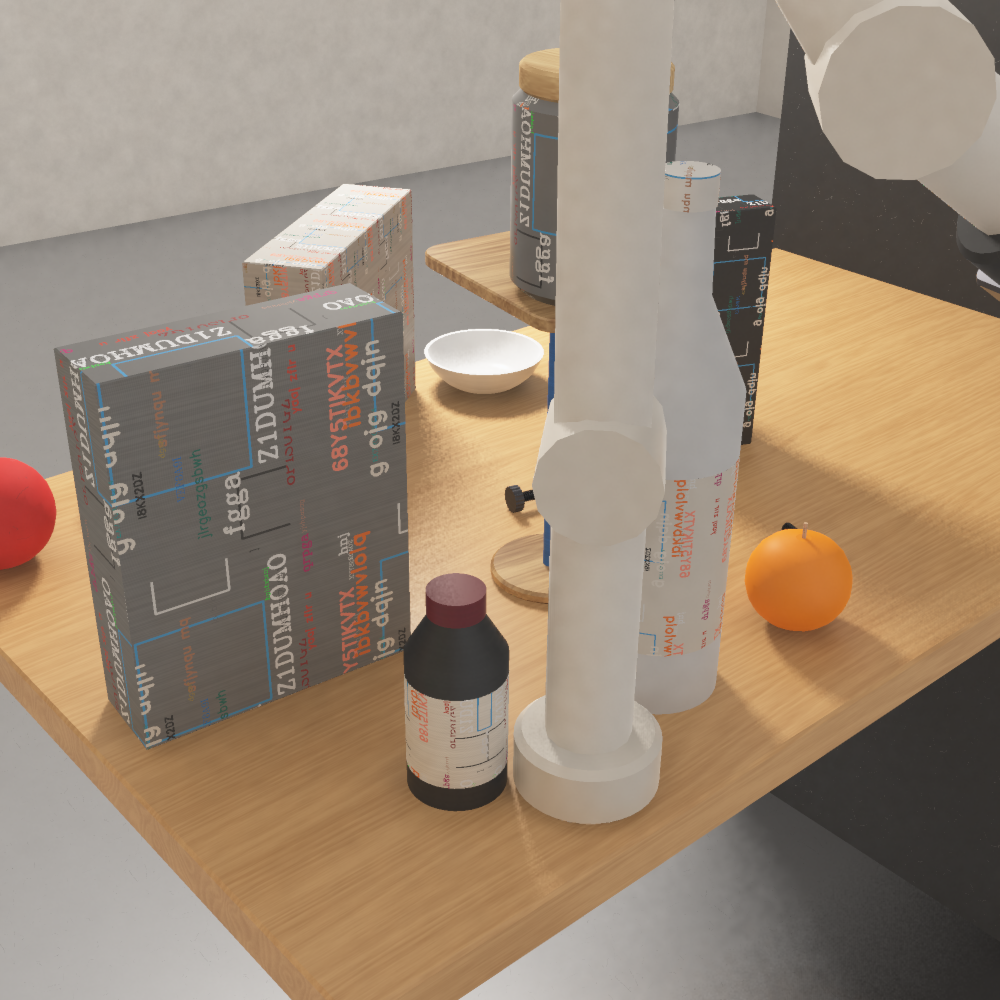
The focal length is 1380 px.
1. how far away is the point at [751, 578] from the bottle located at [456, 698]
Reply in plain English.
Close to 25 centimeters.
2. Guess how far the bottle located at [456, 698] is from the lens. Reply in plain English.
Depth: 68 centimeters.
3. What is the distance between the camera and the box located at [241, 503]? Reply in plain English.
Estimated at 72 centimeters.
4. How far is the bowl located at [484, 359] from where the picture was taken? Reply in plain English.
121 centimeters or so.
